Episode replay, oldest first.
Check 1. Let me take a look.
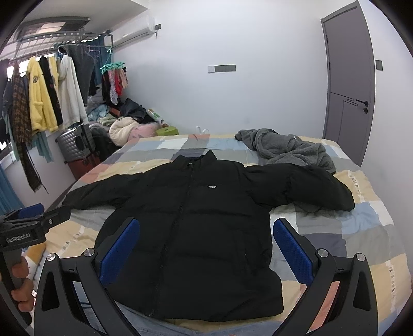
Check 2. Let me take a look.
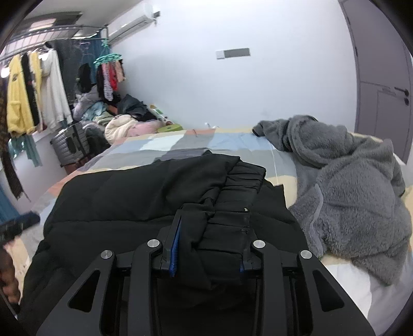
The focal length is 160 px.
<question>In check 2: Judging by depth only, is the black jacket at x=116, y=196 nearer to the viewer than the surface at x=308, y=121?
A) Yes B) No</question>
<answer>A)</answer>
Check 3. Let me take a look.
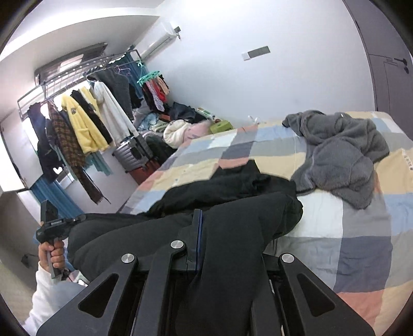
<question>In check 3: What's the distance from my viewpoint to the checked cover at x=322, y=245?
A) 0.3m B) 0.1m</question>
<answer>A)</answer>
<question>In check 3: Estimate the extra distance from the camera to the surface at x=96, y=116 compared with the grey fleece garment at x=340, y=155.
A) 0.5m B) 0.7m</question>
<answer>B)</answer>
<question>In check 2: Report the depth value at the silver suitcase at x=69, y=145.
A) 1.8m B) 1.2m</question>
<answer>B)</answer>
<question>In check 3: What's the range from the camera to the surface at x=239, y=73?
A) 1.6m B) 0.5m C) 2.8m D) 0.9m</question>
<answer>A)</answer>
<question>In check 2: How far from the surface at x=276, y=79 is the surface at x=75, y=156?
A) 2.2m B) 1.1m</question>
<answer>A)</answer>
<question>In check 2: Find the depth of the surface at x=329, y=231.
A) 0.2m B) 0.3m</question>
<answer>A)</answer>
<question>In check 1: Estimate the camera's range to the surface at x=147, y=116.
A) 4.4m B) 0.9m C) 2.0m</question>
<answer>C)</answer>
